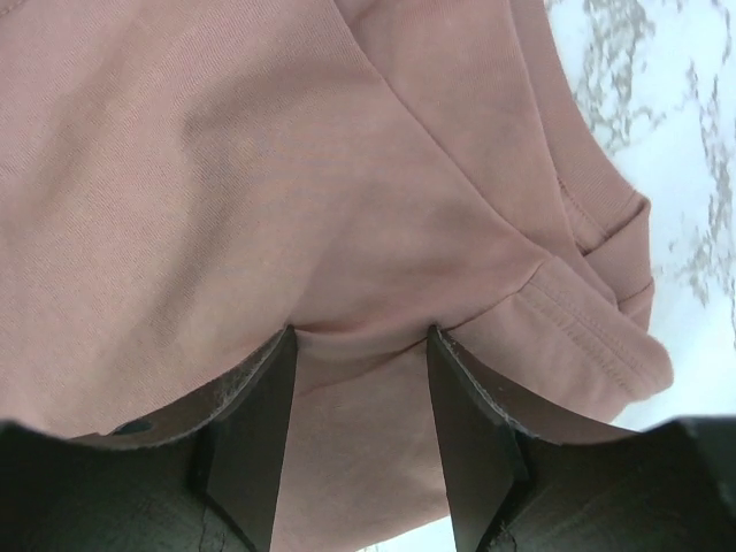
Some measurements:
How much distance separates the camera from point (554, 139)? That's 0.160 m.
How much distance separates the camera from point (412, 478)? That's 0.163 m.
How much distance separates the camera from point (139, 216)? That's 0.144 m.
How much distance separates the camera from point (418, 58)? That's 0.149 m.
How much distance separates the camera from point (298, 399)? That's 0.162 m.
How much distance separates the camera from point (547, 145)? That's 0.160 m.
